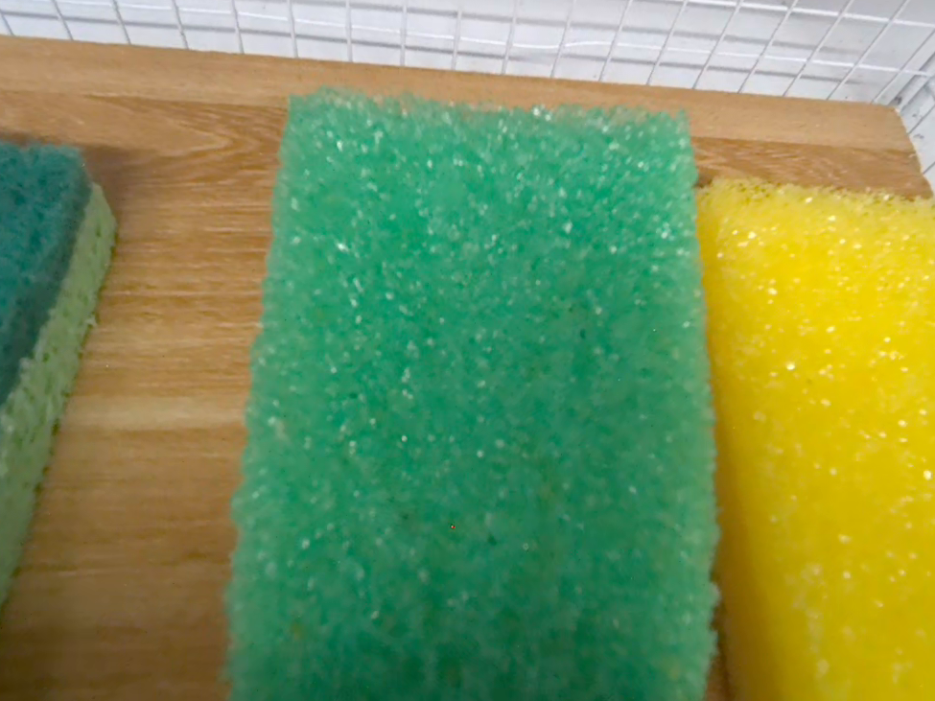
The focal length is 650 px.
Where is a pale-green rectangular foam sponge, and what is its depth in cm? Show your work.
Pixel: (469, 461)
Endpoints: (235, 526), (718, 535)
Size in pixels = √((718 - 235)² + (535 - 526)²) = 483 px
Physical size ≈ 6.3 cm
Depth = focal length × physical size / size in pixels = 650 × 6.3 / 483 = 8.5 cm
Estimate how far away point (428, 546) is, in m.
0.081
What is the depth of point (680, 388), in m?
0.092
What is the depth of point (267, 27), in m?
0.155
